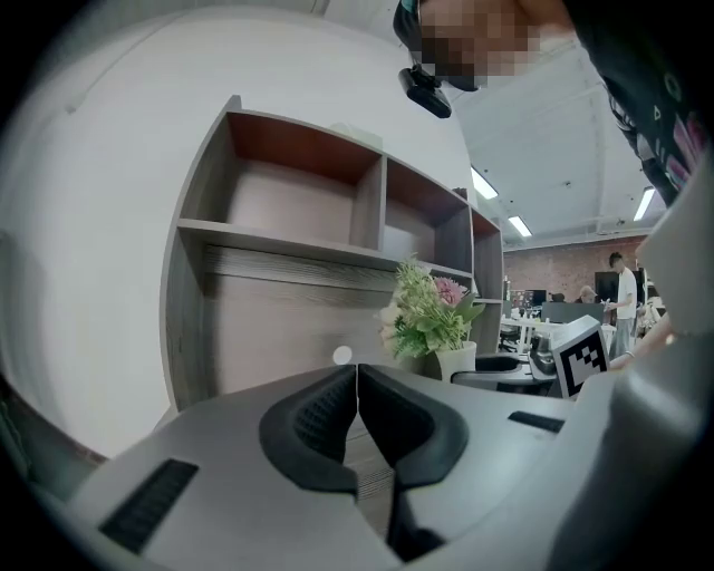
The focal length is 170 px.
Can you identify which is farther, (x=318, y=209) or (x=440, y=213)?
(x=440, y=213)

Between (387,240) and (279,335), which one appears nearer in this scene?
(279,335)

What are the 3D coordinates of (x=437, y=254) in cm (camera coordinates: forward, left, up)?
(53.6, -27.3, 10.1)

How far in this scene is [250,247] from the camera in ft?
0.900

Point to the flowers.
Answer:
(430, 318)

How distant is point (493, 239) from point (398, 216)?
0.458m

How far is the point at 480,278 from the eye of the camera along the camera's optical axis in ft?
2.047

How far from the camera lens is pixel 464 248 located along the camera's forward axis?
1.459 ft

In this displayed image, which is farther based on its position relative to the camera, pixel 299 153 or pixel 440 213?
pixel 440 213

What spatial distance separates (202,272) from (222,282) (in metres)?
0.044

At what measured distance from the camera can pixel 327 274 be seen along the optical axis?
376 millimetres

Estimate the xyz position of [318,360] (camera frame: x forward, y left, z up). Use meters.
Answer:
(0.375, 0.093, -0.182)

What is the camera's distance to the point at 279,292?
1.100 ft

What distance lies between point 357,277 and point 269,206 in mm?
260

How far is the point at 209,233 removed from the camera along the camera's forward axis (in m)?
0.194

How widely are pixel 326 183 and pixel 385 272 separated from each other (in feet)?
0.903

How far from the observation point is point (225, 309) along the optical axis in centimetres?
29.0

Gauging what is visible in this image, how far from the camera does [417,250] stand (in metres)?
0.513
